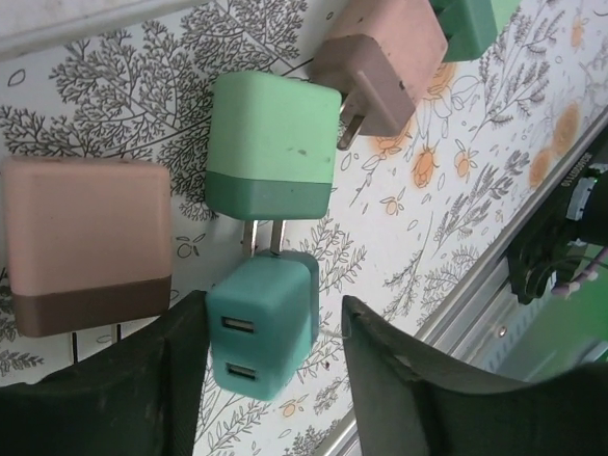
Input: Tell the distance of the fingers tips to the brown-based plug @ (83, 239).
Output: 7.1 cm.
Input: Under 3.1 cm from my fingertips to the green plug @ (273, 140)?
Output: nope
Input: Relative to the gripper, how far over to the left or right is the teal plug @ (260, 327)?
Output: 0.4 cm to the left to line up with the teal plug @ (260, 327).
